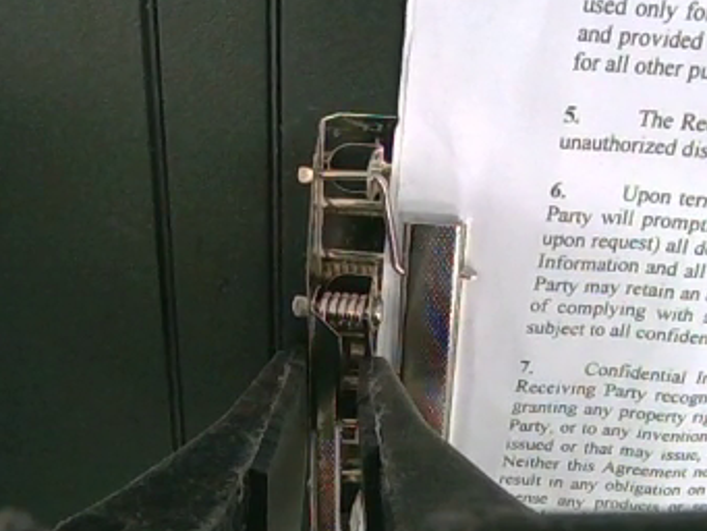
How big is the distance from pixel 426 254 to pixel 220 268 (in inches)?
1.44

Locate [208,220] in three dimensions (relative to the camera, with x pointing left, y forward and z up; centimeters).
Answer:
(2.5, 14.2, 0.8)

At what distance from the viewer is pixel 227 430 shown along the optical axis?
105mm

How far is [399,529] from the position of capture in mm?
72

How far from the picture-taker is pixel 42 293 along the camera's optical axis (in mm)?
148

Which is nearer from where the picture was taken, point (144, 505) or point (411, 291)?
point (144, 505)

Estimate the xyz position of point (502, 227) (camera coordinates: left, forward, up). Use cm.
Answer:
(-2.5, 13.9, 0.7)

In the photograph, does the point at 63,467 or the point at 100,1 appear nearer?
the point at 100,1

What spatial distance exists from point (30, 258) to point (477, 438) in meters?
0.089

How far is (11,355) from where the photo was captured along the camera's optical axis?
0.505 feet

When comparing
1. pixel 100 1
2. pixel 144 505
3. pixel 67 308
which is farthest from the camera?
pixel 67 308

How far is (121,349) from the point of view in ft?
0.500

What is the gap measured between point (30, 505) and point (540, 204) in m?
0.120

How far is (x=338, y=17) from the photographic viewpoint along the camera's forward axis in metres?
0.127

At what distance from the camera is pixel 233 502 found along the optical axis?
8.1 centimetres

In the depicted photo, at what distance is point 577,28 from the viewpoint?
0.125m

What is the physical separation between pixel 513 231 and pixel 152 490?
78mm

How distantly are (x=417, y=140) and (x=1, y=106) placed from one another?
6.9cm

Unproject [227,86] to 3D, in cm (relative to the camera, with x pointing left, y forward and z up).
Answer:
(2.0, 13.2, 2.9)

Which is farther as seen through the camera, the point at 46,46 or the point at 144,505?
the point at 46,46

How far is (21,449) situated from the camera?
16.3cm

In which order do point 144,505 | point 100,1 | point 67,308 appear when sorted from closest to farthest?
point 144,505 < point 100,1 < point 67,308
